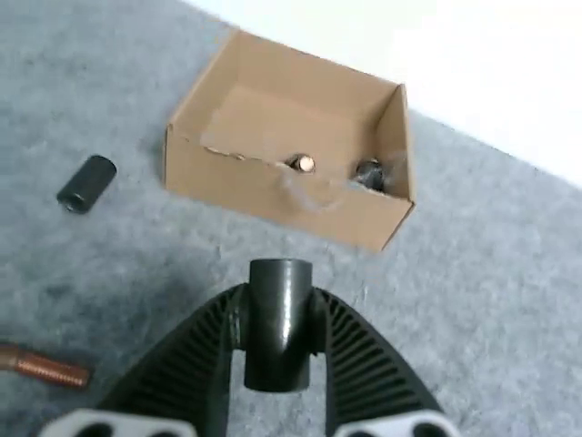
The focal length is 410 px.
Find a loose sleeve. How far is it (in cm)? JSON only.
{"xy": [85, 185], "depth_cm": 23.0}
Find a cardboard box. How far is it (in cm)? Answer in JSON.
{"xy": [274, 196], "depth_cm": 25.0}
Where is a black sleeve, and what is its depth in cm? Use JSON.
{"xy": [277, 337], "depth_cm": 11.6}
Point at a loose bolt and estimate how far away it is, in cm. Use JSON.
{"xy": [40, 367], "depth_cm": 17.2}
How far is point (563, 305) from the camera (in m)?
0.293
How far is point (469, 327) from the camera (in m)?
0.255
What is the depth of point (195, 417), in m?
0.075
